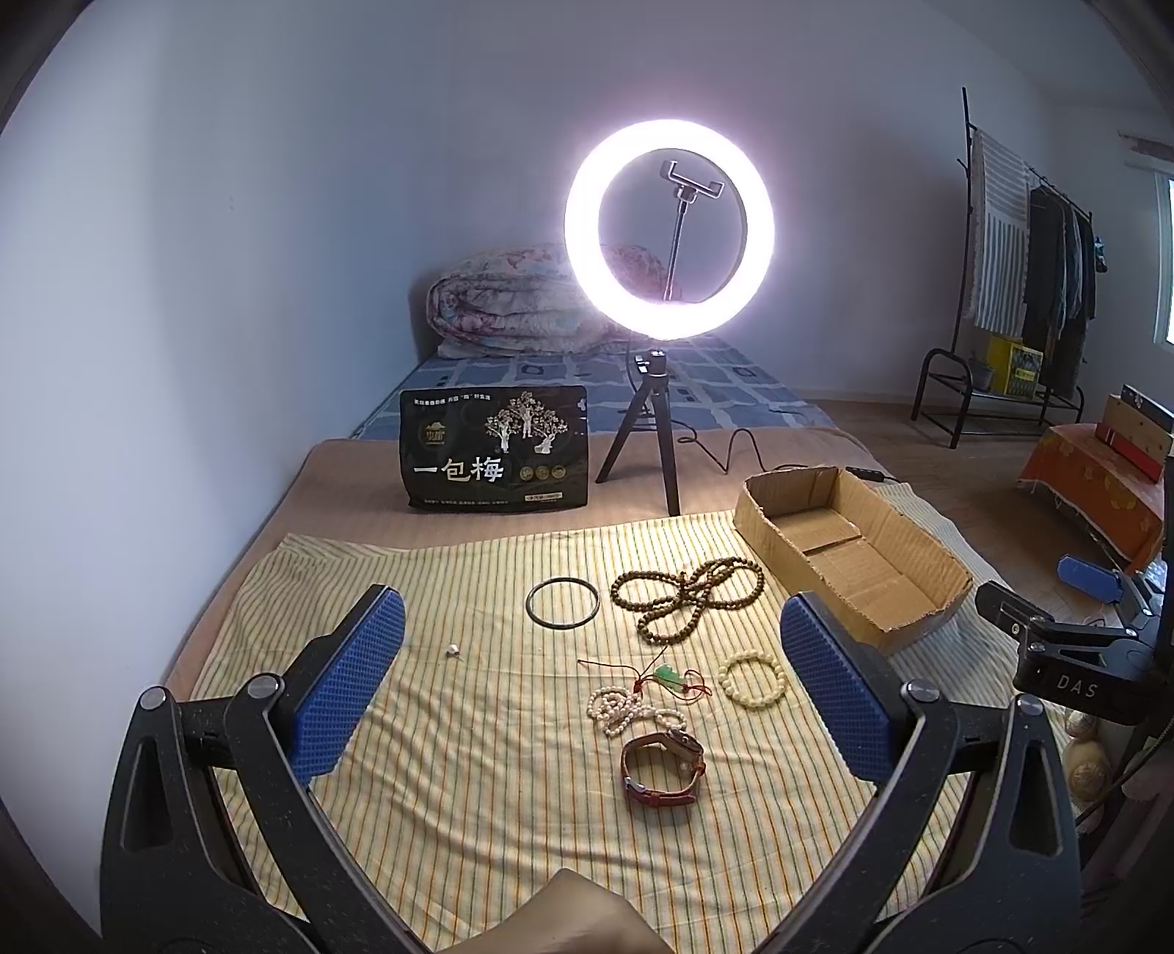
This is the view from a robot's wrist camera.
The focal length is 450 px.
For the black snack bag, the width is 15.3 cm.
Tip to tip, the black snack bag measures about 23.5 cm.
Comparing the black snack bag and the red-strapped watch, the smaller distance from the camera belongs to the red-strapped watch.
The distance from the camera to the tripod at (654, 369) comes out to 53.8 cm.
